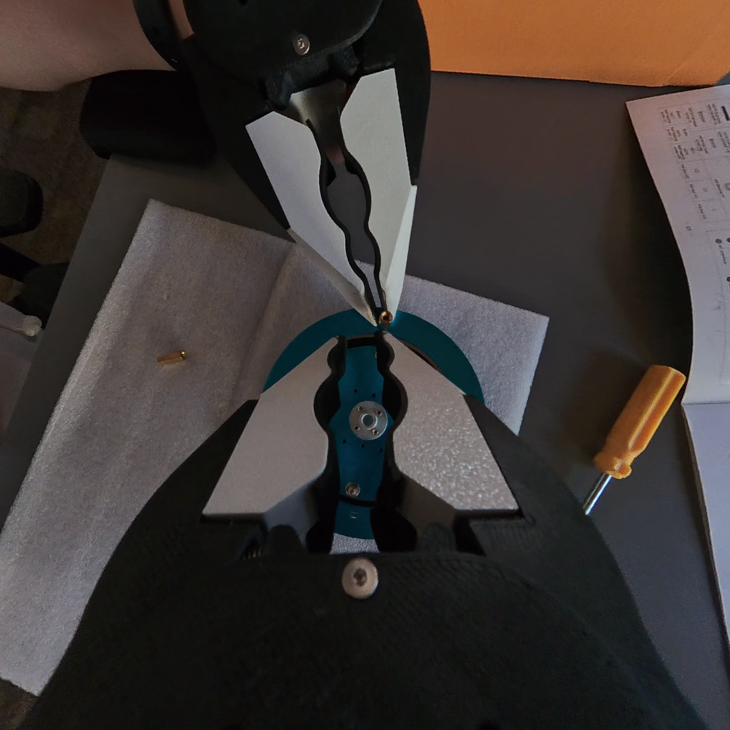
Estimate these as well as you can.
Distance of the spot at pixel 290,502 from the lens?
Measured from the camera, the spot at pixel 290,502 is 66 millimeters away.

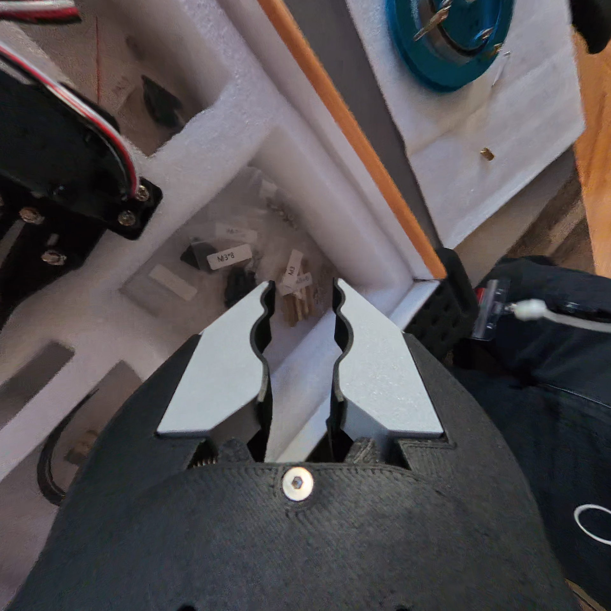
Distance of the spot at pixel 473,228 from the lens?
Measured from the camera, the spot at pixel 473,228 is 290 millimeters away.

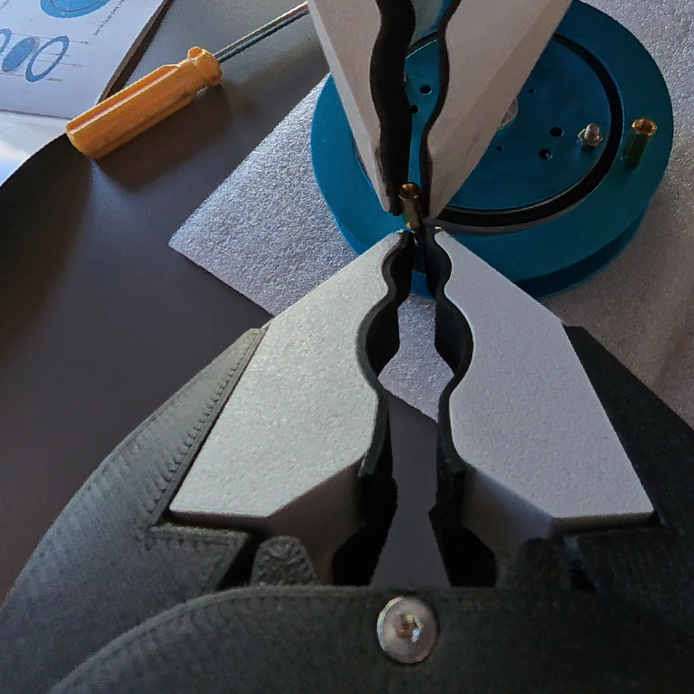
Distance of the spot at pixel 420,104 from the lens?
Measured from the camera, the spot at pixel 420,104 is 163 millimeters away.

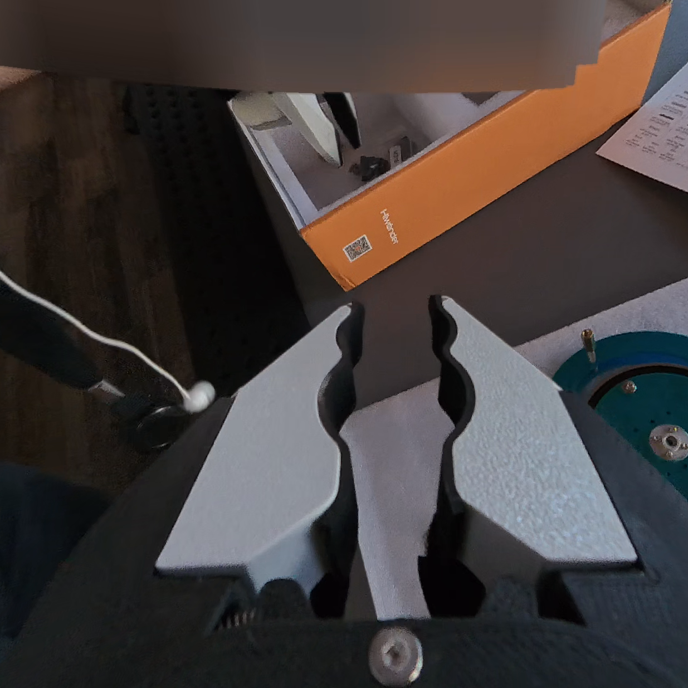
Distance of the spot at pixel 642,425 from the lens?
Measured from the camera, the spot at pixel 642,425 is 230 millimeters away.

